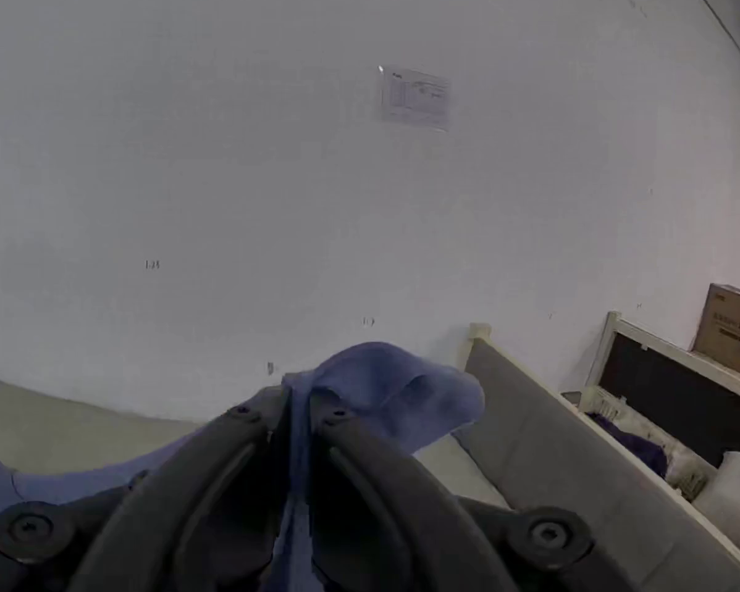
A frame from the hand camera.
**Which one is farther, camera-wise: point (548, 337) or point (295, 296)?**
It's point (548, 337).

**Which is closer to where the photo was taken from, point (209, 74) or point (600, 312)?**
Point (209, 74), I think.

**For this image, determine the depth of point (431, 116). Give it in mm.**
Point (431, 116) sits about 884 millimeters away.

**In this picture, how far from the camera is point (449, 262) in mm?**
The depth is 1039 millimeters.

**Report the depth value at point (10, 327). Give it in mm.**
Its depth is about 679 millimeters.

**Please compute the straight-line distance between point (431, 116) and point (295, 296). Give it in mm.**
They're about 624 millimeters apart.

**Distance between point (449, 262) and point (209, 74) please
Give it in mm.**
Around 847 millimeters.

